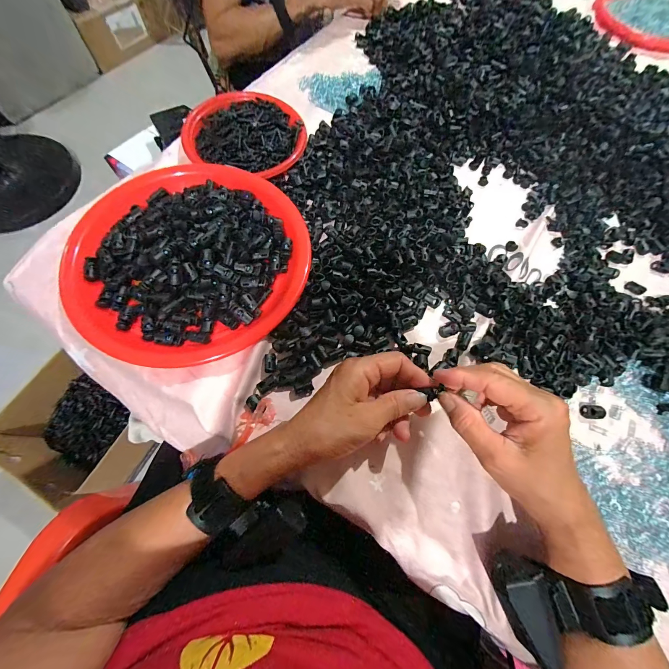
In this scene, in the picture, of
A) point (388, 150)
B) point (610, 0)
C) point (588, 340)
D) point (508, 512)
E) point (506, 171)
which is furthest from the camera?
point (610, 0)

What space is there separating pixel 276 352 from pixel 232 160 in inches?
10.64

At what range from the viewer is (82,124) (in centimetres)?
93.4

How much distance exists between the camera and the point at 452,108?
0.422 metres

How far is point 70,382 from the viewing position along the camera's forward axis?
2.170ft

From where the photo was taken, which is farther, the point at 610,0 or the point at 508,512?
the point at 610,0

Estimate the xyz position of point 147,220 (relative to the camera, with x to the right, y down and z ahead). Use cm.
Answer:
(-21.0, -12.8, 32.5)

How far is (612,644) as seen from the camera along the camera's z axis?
196 mm

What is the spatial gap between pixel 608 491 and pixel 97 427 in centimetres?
86.2

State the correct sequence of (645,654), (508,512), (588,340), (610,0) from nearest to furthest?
(645,654), (508,512), (588,340), (610,0)

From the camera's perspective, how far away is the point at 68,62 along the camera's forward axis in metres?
1.013

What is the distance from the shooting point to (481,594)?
0.806 feet

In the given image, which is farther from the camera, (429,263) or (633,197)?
(633,197)

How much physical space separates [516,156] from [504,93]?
0.097 meters

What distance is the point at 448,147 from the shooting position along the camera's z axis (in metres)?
0.423

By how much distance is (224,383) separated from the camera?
297mm

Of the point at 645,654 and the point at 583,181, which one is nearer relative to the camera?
the point at 645,654

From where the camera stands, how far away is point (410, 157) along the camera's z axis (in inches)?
15.00

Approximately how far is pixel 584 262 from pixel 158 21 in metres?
1.740

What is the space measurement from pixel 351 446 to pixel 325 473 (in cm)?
6.6

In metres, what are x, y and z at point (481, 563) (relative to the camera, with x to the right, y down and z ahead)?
(0.126, 0.196, 0.249)

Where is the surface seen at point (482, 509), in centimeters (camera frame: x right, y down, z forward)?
(13.5, 16.0, 26.6)

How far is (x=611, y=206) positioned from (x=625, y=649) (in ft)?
1.587
